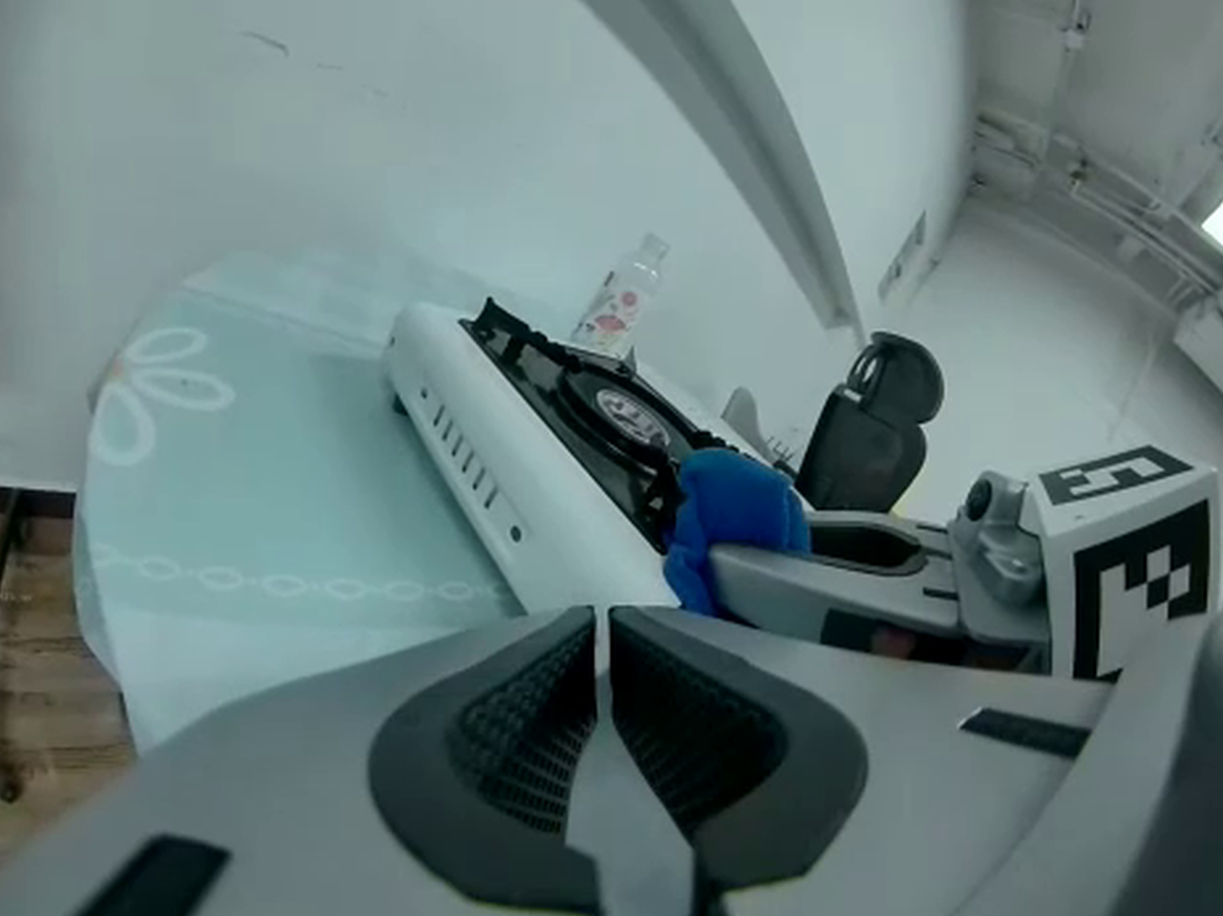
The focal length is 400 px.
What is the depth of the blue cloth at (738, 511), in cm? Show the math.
Actual span ≈ 6.0 cm
Edges: (665, 561), (785, 479)
Span in pixels = √((785 - 665)² + (561 - 479)²) = 145 px
Distance from the camera = focal length × actual span / span in pixels = 400 × 6.0 / 145 = 16.6 cm
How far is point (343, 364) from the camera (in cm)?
28.9
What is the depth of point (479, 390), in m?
0.213
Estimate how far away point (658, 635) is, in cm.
8.7
